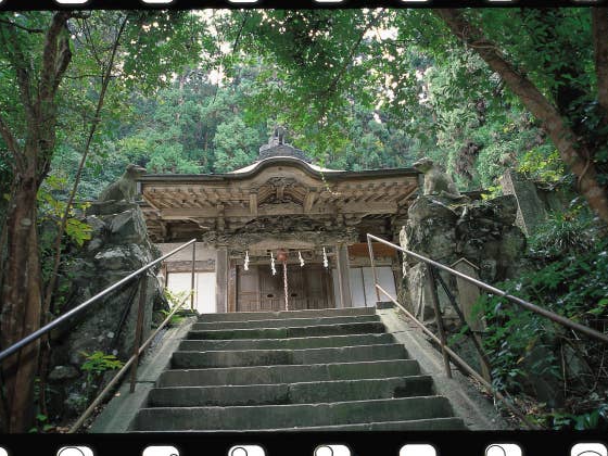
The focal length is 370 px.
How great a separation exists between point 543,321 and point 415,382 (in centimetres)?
115

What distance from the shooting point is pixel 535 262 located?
4792 millimetres

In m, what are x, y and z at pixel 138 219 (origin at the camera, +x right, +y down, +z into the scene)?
(-2.06, -0.10, 4.56)

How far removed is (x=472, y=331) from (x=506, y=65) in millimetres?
1986

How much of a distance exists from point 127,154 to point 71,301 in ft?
45.7

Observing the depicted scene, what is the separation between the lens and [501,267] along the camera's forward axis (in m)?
4.74

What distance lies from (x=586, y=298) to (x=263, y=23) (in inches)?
140

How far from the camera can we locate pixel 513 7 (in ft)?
7.37

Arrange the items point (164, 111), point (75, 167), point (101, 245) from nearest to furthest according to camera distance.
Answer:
point (101, 245)
point (75, 167)
point (164, 111)

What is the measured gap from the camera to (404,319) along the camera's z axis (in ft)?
15.3

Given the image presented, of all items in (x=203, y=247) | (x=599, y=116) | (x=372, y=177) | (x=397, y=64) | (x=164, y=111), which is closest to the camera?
(x=599, y=116)

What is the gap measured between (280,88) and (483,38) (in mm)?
2008

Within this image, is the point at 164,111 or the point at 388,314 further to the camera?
the point at 164,111

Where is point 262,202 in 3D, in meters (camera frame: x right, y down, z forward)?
(-0.97, -0.59, 8.53)

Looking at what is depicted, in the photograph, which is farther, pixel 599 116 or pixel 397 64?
pixel 397 64

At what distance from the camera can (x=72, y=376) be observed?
10.9 feet

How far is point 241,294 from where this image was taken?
9655 millimetres

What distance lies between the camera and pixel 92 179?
1605 centimetres

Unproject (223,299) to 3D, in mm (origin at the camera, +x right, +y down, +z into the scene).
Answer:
(-1774, 1556, 8080)

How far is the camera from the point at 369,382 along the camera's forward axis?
10.8ft

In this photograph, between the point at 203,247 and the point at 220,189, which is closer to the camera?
the point at 220,189

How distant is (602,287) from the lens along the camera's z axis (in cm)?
255

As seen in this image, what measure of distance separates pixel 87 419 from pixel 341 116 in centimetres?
357
